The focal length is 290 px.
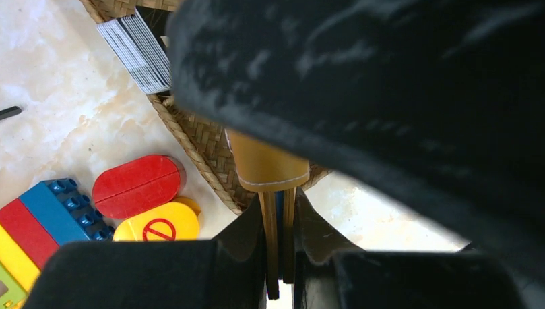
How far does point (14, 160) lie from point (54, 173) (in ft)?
0.10

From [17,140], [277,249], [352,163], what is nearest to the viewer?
[352,163]

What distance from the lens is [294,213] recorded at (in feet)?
0.34

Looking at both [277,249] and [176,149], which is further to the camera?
[176,149]

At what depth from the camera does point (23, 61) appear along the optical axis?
9.41 inches

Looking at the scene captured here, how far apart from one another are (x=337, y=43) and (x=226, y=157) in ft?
0.76

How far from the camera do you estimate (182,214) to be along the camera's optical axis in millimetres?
221

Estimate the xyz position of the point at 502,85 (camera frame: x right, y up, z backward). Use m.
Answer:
(0.019, 0.006, -0.024)

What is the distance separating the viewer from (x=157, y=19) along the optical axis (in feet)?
0.64

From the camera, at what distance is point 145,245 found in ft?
0.12

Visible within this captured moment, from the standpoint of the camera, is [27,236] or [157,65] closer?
[157,65]

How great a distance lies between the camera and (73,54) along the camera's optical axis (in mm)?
244

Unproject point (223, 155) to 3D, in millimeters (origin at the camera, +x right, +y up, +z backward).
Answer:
(-43, -1, -255)

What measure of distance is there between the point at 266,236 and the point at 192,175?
17.4 centimetres

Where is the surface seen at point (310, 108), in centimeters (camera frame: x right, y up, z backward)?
(0.4, 0.5, -3.0)

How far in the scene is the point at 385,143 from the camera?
0.03m

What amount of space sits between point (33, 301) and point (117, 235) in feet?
0.68

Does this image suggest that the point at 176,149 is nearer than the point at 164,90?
No

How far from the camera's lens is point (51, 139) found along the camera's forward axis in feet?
0.79

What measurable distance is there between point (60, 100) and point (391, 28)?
11.24 inches

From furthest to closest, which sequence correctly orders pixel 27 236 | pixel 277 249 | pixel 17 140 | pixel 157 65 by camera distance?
1. pixel 17 140
2. pixel 27 236
3. pixel 157 65
4. pixel 277 249

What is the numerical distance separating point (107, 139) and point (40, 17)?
11.2cm

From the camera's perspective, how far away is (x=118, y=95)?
247mm
